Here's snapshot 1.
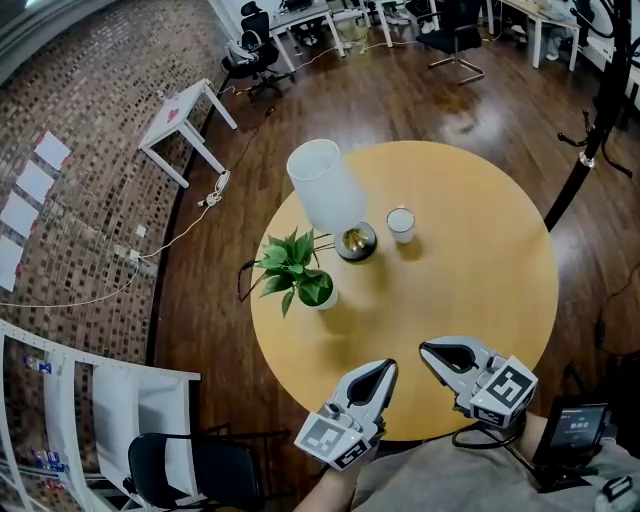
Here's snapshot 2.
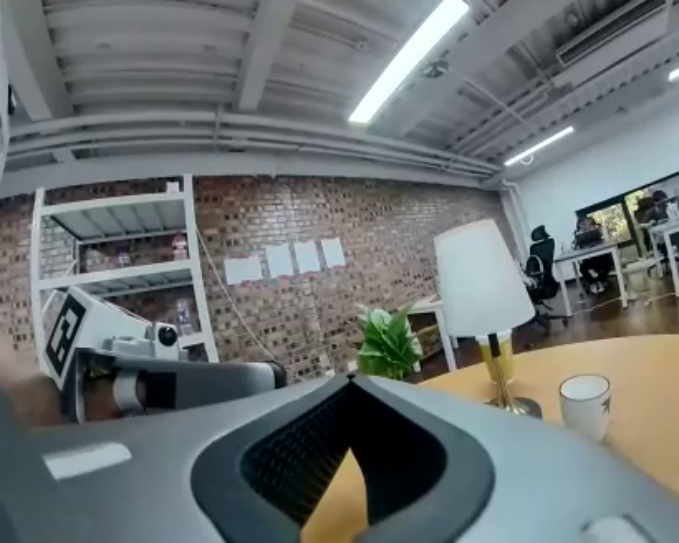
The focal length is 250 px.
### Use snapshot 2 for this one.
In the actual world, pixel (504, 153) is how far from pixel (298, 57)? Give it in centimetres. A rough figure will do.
About 459 cm, straight-line.

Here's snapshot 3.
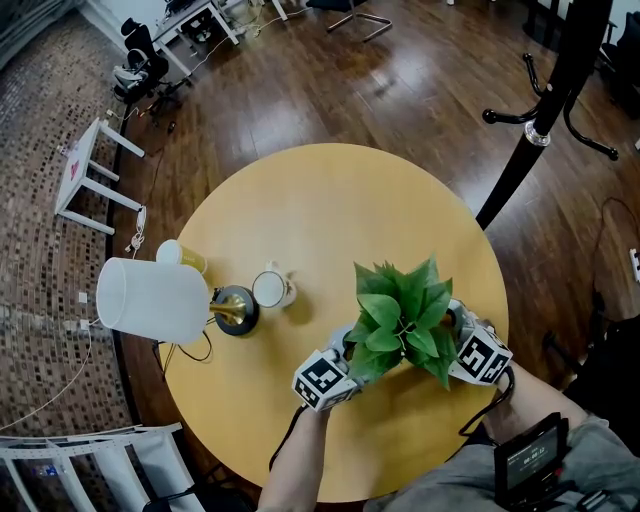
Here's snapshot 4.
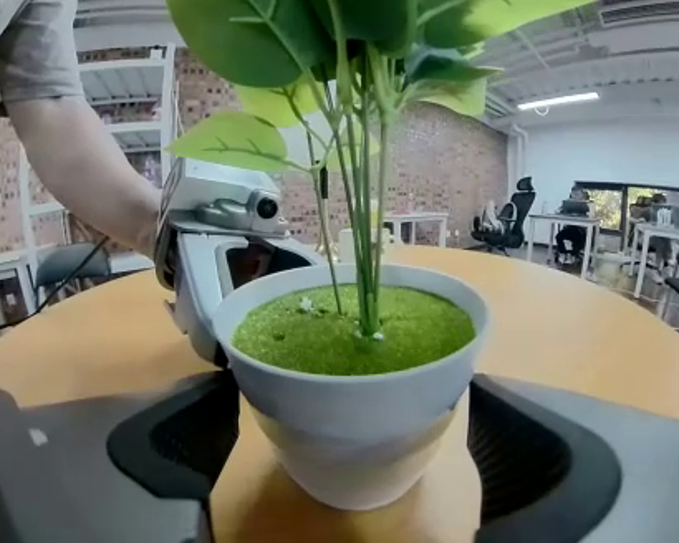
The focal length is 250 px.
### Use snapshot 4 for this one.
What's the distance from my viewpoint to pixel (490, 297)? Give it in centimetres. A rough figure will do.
34 cm or so.

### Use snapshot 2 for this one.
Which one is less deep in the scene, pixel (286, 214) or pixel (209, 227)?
Pixel (209, 227) is nearer the lens.

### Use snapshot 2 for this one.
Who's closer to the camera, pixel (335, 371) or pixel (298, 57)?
Pixel (298, 57) is in front.

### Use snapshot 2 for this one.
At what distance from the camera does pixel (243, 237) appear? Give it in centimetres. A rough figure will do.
It's roughly 220 cm from the lens.

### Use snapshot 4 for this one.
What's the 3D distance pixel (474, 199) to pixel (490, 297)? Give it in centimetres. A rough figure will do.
It's about 436 cm.

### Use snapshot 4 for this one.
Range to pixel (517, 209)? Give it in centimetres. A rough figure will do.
About 253 cm from the camera.

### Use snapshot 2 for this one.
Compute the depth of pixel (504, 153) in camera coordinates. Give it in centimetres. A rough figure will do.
It's roughly 423 cm from the lens.

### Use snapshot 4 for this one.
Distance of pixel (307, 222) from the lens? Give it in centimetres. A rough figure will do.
About 259 cm.

